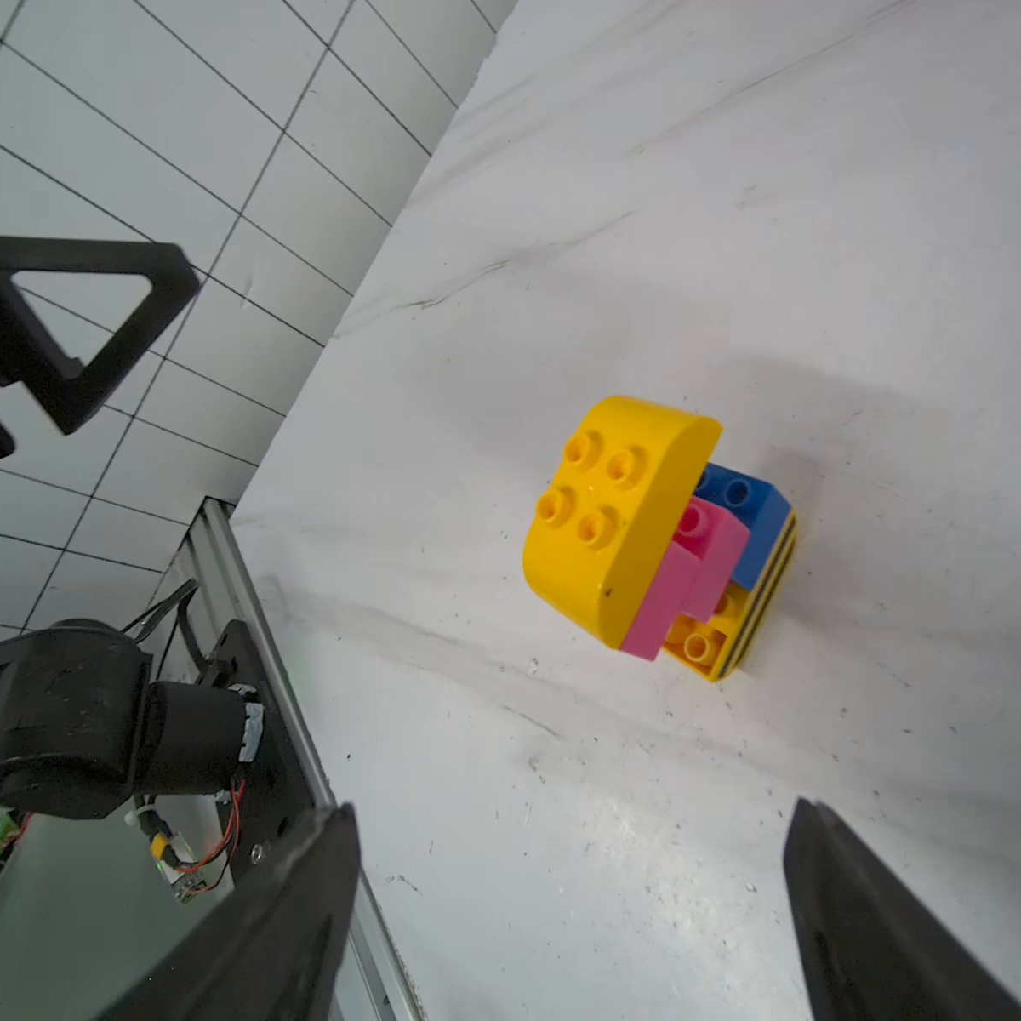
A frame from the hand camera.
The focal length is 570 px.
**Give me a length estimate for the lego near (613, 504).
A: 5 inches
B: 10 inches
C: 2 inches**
C

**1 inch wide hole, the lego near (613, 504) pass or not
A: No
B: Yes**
A

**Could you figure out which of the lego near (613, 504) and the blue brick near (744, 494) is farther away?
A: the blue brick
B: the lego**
A

